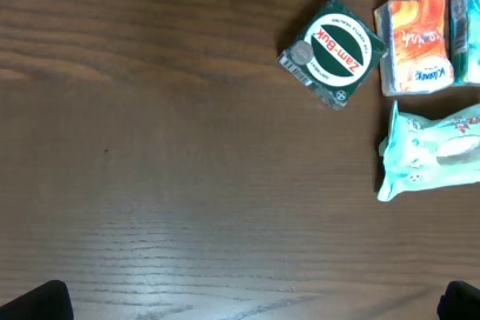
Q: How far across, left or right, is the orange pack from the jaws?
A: right by 12.4 cm
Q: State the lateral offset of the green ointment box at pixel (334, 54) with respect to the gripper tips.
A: right by 6.4 cm
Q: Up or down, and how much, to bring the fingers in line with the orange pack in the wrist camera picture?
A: up by 4.5 cm
